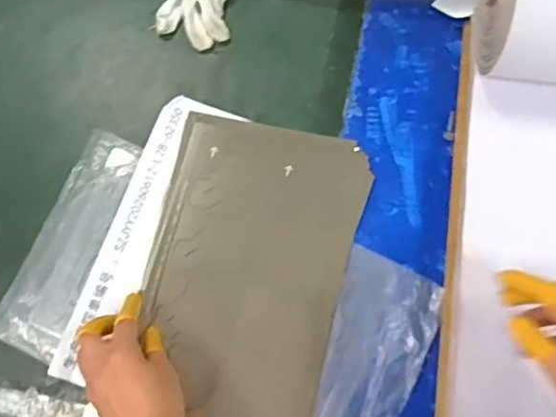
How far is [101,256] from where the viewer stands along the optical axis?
0.610 m

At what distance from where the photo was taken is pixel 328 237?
60.8cm

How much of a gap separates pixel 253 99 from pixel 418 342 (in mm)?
287

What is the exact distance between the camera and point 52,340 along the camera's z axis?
593mm

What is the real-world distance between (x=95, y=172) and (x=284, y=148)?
0.194 metres

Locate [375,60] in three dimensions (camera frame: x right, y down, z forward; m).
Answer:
(0.103, -0.157, 0.641)

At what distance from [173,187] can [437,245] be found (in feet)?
0.878

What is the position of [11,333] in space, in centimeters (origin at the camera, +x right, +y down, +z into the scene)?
(-25.3, 11.7, 59.3)

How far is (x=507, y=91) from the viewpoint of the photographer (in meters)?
0.578

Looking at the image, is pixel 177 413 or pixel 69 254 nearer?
pixel 177 413

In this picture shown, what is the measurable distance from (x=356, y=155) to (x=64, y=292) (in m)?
0.316

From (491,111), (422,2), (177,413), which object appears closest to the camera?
(177,413)

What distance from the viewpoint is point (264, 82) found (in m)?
0.636

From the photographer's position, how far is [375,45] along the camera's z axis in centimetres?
64.4

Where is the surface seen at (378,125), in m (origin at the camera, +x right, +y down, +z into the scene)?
(0.103, -0.086, 0.629)

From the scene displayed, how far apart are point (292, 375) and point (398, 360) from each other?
0.322 ft

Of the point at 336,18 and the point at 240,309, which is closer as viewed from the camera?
the point at 240,309

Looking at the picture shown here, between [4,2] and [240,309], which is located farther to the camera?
[4,2]

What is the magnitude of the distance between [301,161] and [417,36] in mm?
185

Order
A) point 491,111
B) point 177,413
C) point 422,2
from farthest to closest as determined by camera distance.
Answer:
point 422,2
point 491,111
point 177,413

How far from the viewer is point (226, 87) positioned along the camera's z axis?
2.082 ft

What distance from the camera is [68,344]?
0.590 m

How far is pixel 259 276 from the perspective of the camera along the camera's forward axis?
1.960ft
